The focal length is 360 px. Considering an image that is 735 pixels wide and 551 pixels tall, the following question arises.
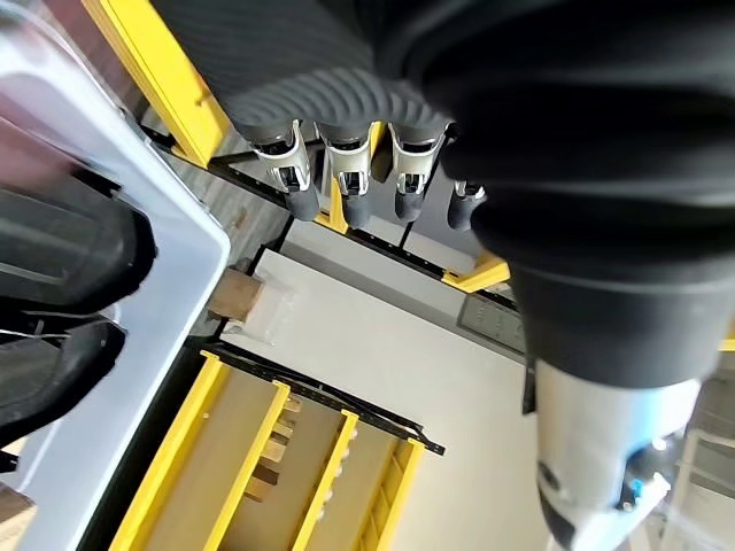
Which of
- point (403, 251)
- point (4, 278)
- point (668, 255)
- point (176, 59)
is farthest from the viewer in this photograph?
point (403, 251)

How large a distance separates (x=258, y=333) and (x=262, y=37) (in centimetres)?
154.9

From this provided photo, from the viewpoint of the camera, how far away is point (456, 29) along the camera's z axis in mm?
55

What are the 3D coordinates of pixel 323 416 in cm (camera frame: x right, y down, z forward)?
(-20.8, 47.8, 143.2)

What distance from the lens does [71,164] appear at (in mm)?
311

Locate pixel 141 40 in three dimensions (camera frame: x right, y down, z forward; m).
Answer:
(-0.349, -0.383, 0.534)

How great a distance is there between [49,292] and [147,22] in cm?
45.1

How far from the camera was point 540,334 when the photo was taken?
0.078 metres

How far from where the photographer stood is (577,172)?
0.179 ft

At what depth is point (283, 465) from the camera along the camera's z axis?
1375mm

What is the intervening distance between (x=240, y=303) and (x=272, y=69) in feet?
4.705

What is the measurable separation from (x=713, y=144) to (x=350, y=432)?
4.547 feet

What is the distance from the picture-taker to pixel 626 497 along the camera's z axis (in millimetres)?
83

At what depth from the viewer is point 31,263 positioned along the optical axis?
327 mm

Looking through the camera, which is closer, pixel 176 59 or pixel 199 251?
pixel 199 251

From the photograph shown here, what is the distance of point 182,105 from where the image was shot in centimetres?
64.2

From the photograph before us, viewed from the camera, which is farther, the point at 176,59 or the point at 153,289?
the point at 176,59

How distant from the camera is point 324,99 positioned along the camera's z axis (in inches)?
3.54

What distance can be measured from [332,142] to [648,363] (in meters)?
0.127

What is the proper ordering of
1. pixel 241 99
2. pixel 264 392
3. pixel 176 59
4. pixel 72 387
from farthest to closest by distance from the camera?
1. pixel 264 392
2. pixel 176 59
3. pixel 72 387
4. pixel 241 99

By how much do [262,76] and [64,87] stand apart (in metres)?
0.189

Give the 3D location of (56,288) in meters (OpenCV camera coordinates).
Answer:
(-0.319, -0.008, 0.359)

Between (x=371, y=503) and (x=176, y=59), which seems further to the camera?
(x=371, y=503)
